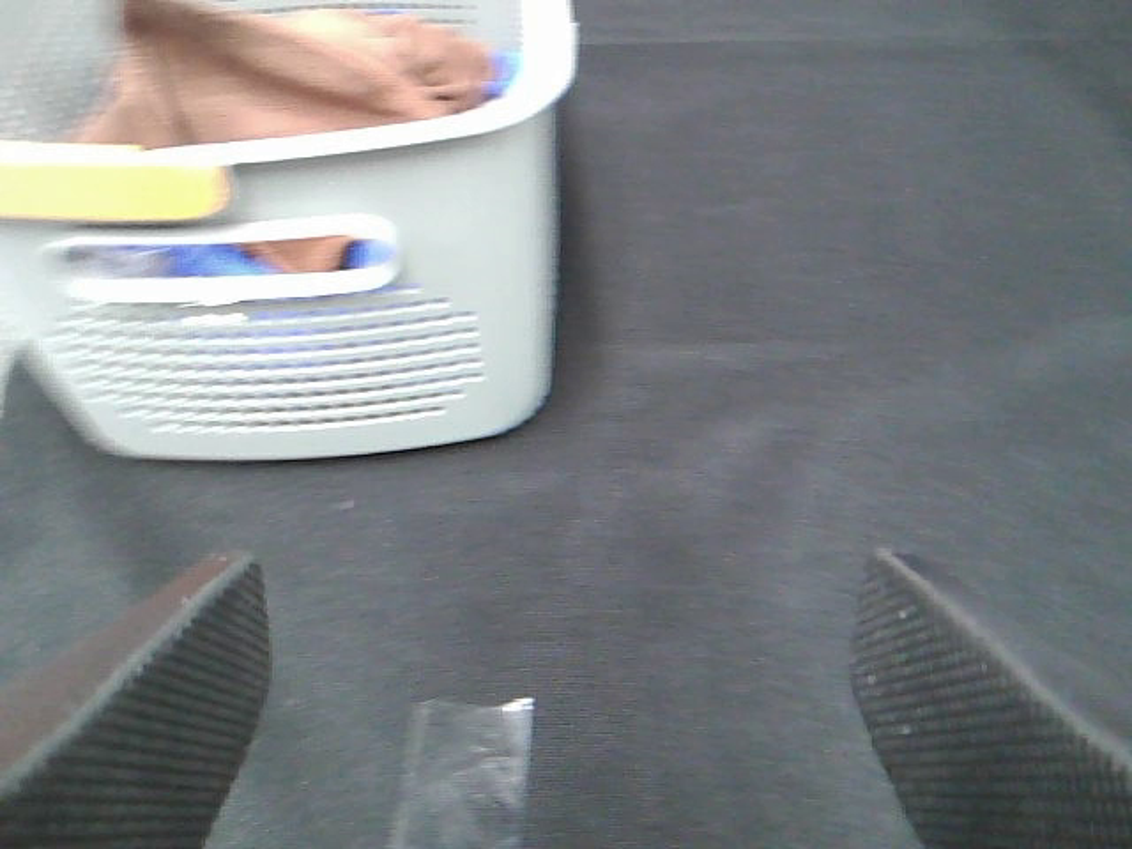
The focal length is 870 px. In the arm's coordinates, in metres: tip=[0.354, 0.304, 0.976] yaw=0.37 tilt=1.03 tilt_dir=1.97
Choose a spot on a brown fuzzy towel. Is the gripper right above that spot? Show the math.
Brown fuzzy towel: at (303, 80)
Where the gripper would land: below the image
Gap right in the image ≈ -0.133 m
Gap up in the image ≈ 0.339 m
Image right, in the arm's axes = (cos(yaw), sin(yaw)) = (cos(0.37), sin(0.37)) = (0.932, 0.362)
Image up, in the arm's axes = (-sin(yaw), cos(yaw)) = (-0.362, 0.932)
Move = gap right * image right + gap up * image up = -0.133 * (0.932, 0.362) + 0.339 * (-0.362, 0.932) = (-0.247, 0.268) m
New position = tip + move = (0.354, 0.304) + (-0.247, 0.268) = (0.107, 0.572) m
Distance to move = sqrt((-0.247)^2 + 0.268^2) = 0.364 m
Lined up (within 0.02 m)? 0.364 >= 0.02, so no
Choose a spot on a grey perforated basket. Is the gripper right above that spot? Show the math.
Grey perforated basket: at (303, 352)
Where the gripper would land: below the image
Gap right in the image ≈ -0.115 m
Gap up in the image ≈ 0.192 m
Image right, in the arm's axes = (cos(yaw), sin(yaw)) = (cos(0.37), sin(0.37)) = (0.932, 0.362)
Image up, in the arm's axes = (-sin(yaw), cos(yaw)) = (-0.362, 0.932)
Move = gap right * image right + gap up * image up = -0.115 * (0.932, 0.362) + 0.192 * (-0.362, 0.932) = (-0.177, 0.137) m
New position = tip + move = (0.354, 0.304) + (-0.177, 0.137) = (0.177, 0.441) m
Distance to move = sqrt((-0.177)^2 + 0.137^2) = 0.224 m
Lined up (within 0.02 m)? 0.224 >= 0.02, so no
